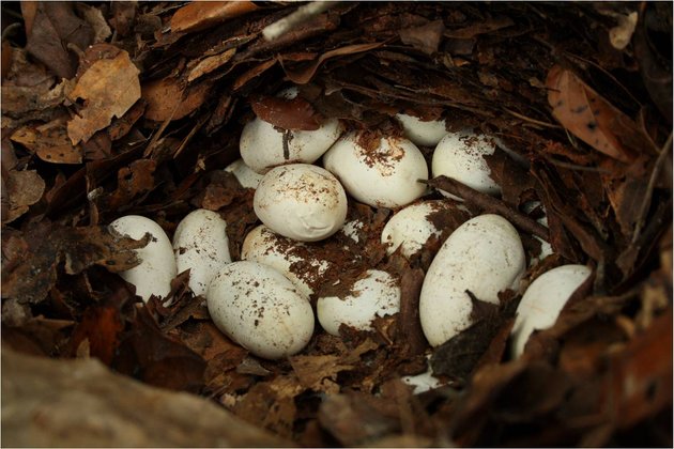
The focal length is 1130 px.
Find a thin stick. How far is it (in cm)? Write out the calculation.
Position in the image: (490, 205)
Endpoints: (433, 177), (549, 234)
Size in pixels = sqrt((549 - 433)^2 + (234 - 177)^2) = 129 px
Real size ≈ 5.7 cm
Depth = focal length * real size / size in pixels = 1130 * 5.7 / 129 = 49.9 cm
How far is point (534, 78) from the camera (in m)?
0.473
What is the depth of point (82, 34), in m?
0.509
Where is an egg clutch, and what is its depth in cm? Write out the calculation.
Position in the image: (320, 213)
Endpoints: (115, 230), (585, 268)
Size in pixels = sqrt((585 - 115)^2 + (268 - 230)^2) = 472 px
Real size ≈ 21.3 cm
Depth = focal length * real size / size in pixels = 1130 * 21.3 / 472 = 51.0 cm
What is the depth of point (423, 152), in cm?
54.4
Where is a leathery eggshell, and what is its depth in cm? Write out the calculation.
Position in the image: (470, 271)
Endpoints: (424, 334), (508, 222)
Size in pixels = sqrt((508 - 424)^2 + (334 - 222)^2) = 140 px
Real size ≈ 5.9 cm
Depth = focal length * real size / size in pixels = 1130 * 5.9 / 140 = 47.6 cm
